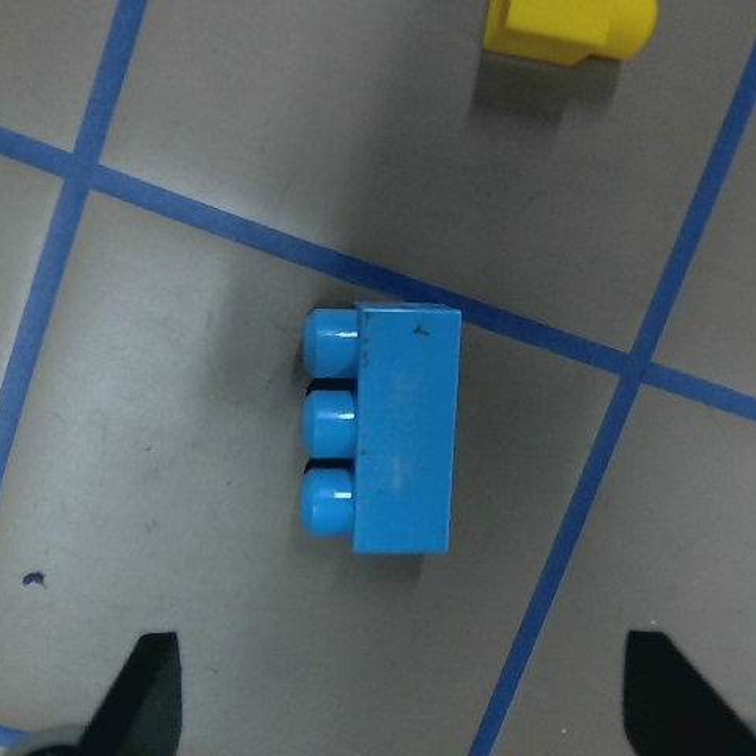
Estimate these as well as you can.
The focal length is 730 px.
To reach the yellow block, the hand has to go right.
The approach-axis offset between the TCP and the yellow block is 11.5 cm.
